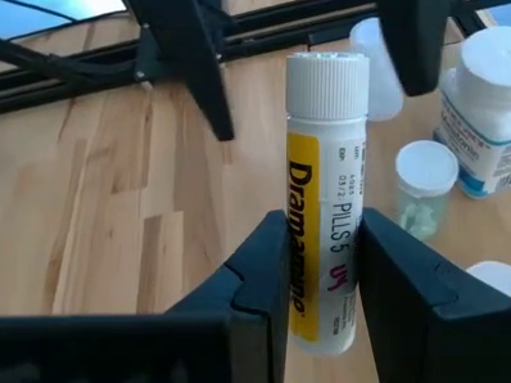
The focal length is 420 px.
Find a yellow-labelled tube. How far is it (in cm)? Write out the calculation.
Position in the image: (324, 224)
Endpoints: (287, 201), (362, 204)
Size in pixels = sqrt((362 - 287)^2 + (204 - 201)^2) = 75 px
Physical size: about 1.7 cm
Depth = focal length * physical size / size in pixels = 420 * 1.7 / 75 = 9.5 cm
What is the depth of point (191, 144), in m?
0.494
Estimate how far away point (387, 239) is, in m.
0.086
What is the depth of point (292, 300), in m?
0.102
